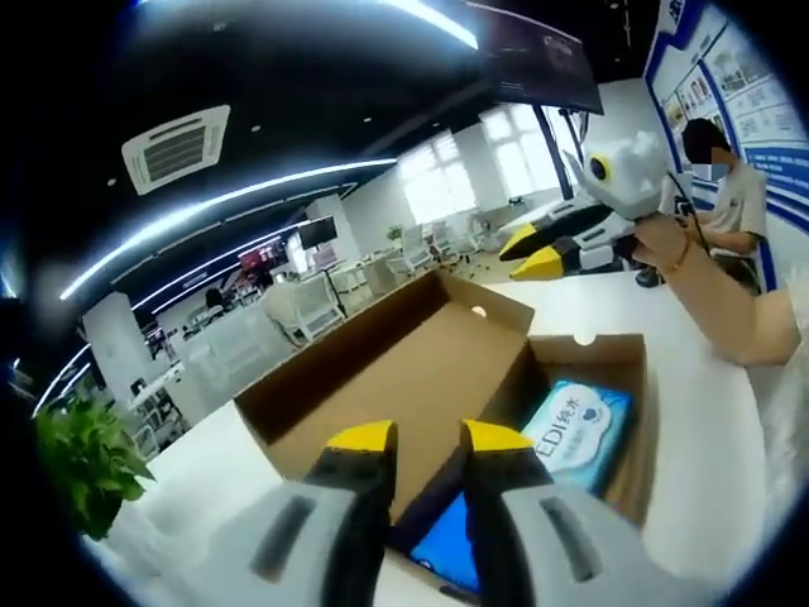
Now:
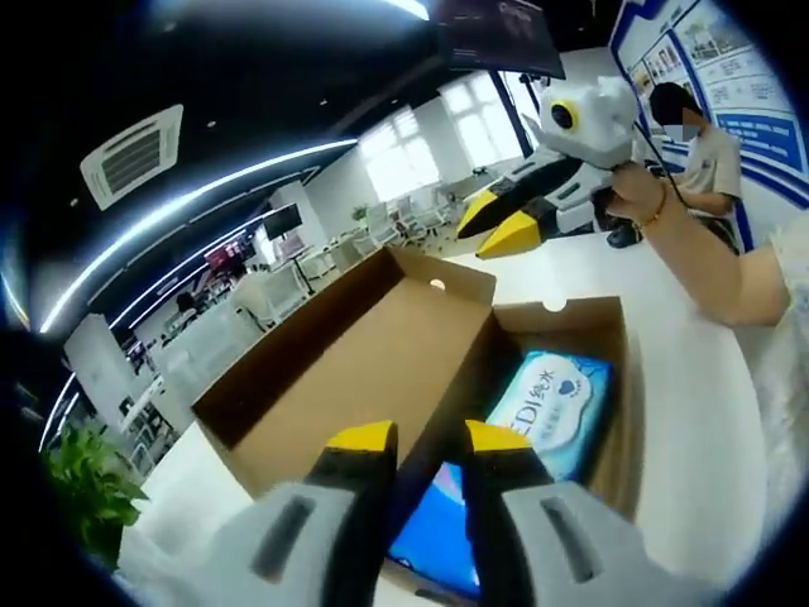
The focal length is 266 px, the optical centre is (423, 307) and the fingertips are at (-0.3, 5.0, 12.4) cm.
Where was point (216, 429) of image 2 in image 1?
[258, 425]
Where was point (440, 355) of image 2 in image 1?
[478, 378]
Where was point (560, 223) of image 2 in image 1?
[583, 261]
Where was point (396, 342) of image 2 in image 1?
[437, 362]
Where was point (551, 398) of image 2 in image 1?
[576, 423]
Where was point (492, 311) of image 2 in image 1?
[527, 342]
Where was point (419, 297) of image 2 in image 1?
[460, 323]
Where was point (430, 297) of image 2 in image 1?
[471, 324]
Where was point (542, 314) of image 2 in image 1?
[573, 347]
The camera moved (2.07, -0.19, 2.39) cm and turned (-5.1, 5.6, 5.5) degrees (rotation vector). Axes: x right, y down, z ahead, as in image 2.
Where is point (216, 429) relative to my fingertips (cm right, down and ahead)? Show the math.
In image 1: (258, 425)
Lens distortion: too large to triangulate
Depth: about 16.4 cm
Right of the camera: about -18.5 cm
Down from the camera: about 10.8 cm
Offset = (right, down, depth) - fingertips = (-18.5, 10.8, 16.4) - (-0.3, 5.0, 12.4) = (-18.2, 5.8, 4.0) cm
Would the fingertips close on that exact spot? no
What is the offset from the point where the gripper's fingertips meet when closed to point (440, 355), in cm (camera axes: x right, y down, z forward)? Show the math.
In image 1: (478, 378)
Lens distortion: too large to triangulate
Depth: about 25.6 cm
Right of the camera = (x - centre x) * depth / focal length = (440 - 423) * 25.6 / 266 = 1.6 cm
Down from the camera = (y - centre y) * depth / focal length = (355 - 307) * 25.6 / 266 = 4.6 cm
Offset = (right, down, depth) - fingertips = (1.6, 4.6, 25.6) - (-0.3, 5.0, 12.4) = (1.9, -0.4, 13.2) cm
Would the fingertips close on that exact spot? no
